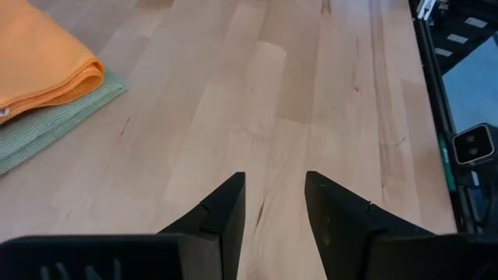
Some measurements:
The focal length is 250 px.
- State whether the teal towel at 28,133 appears to the left or right of the gripper in the photo.
= left
- OK, so which way does the orange towel at 50,68 need to be slid to line up with the gripper, left or right in this view?
= right
- The teal towel at 28,133 remains still. In the picture, must the orange towel at 50,68 travel down or up to get to it?
= down
